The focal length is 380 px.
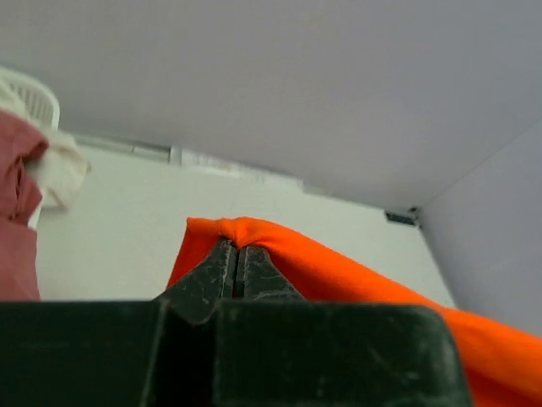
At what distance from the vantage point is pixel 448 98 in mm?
771

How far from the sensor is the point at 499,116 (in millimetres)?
835

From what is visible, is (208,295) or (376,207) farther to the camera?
(376,207)

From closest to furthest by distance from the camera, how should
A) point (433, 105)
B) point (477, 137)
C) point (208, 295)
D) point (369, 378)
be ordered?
point (369, 378) → point (208, 295) → point (433, 105) → point (477, 137)

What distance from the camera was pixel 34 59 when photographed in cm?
56.2

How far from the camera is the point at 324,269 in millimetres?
142

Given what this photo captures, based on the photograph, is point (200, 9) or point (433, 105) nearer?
point (200, 9)

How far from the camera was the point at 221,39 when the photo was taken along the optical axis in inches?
23.25

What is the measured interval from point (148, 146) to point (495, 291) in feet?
2.75

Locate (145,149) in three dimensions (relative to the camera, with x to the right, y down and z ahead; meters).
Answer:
(-0.249, -0.108, 0.731)

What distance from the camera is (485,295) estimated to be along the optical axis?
89.3 cm

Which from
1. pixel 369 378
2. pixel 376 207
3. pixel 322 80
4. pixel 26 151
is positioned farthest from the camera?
pixel 376 207

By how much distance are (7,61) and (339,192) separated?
0.75 metres

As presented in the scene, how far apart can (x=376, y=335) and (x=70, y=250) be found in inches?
22.92

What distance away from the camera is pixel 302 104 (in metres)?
0.73

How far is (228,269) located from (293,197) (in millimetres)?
745

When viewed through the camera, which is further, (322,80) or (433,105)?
(433,105)

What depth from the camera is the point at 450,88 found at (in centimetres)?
74.8

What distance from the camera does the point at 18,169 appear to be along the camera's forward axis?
447 mm

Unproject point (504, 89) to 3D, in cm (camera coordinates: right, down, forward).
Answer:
(47.6, -23.3, 77.1)

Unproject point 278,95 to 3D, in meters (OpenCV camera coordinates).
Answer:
(0.014, -0.202, 0.701)

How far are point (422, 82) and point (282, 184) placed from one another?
0.35 metres

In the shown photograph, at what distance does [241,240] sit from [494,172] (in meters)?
0.98
